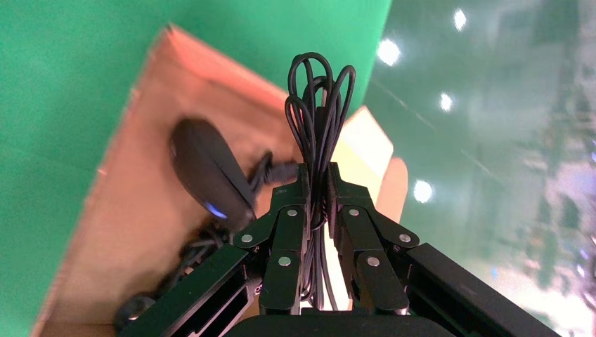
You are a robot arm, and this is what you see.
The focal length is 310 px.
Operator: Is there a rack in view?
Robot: no
Operator: Check: the spot at pixel column 62, row 140 nearer than 9 centimetres to camera?
Robot: no
Operator: Give a pixel on a black mouse, and its distance along the optical axis in centimetres.
Robot: column 206, row 172, 24 centimetres
Operator: Estimate, in the real 3D scene, the distance from the spot at pixel column 91, row 299 to the spot at pixel column 195, row 205. Use centimetres. Roughly is fine. Tell me briefly.
Robot: About 10 centimetres.
